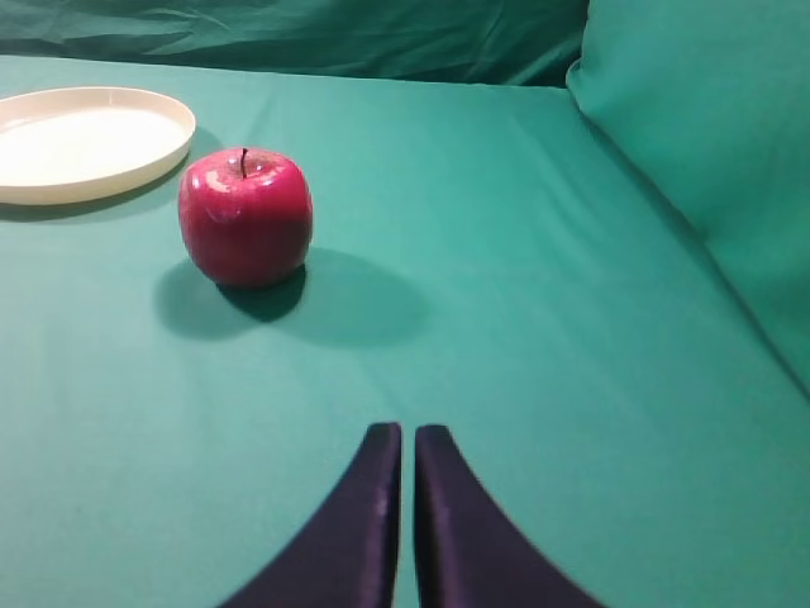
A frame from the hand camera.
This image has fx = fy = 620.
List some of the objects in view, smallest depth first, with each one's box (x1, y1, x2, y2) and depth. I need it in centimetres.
- red apple: [178, 148, 313, 288]; 32.9 cm
- beige plate: [0, 87, 196, 205]; 50.1 cm

